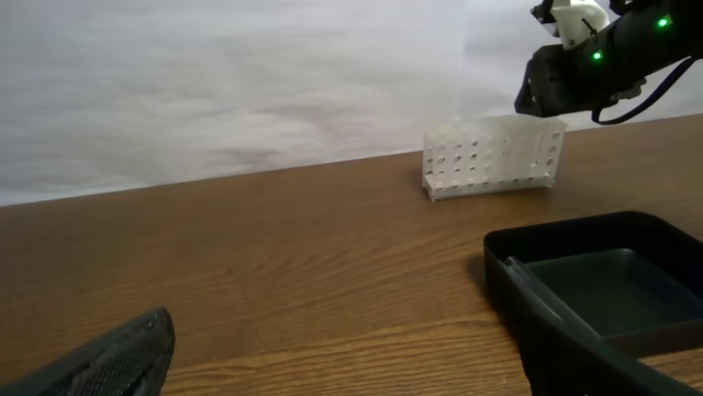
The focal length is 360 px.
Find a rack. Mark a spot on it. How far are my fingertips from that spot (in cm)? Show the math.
Where the fingertips would meet: pixel (344, 330), depth ≈ 9.6 cm
Rack: pixel (495, 160), depth ≈ 47.5 cm
Ahead = object depth - fingertip depth = 47.5 - 9.6 = 37.9 cm
Right of the fingertips ≈ 20.4 cm
Down from the fingertips ≈ -8.8 cm
Straight-line distance = sqrt(ahead^2 + right^2 + down^2) = sqrt(37.9^2 + 20.4^2 + (-8.8)^2) = 43.9 cm
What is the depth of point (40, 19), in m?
0.481
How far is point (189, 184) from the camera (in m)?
0.613
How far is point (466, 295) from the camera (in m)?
0.339
